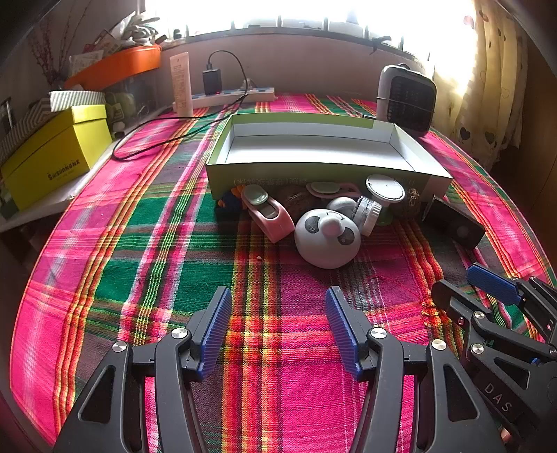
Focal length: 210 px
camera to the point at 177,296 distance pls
Approximately 12.4 centimetres

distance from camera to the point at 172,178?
Approximately 21.3 centimetres

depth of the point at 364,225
Approximately 14.4 centimetres

